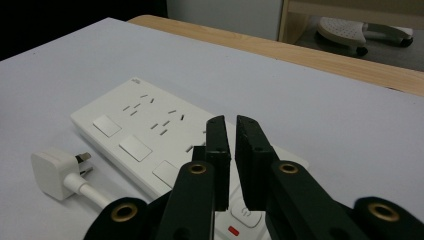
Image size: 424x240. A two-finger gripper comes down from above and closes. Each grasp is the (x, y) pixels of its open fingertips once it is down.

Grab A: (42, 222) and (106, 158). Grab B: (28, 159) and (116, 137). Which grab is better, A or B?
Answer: A

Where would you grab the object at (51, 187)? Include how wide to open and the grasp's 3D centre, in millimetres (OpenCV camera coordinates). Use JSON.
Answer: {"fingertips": [[54, 215], [102, 163]], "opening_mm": 49, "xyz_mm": [-106, 55, 174]}

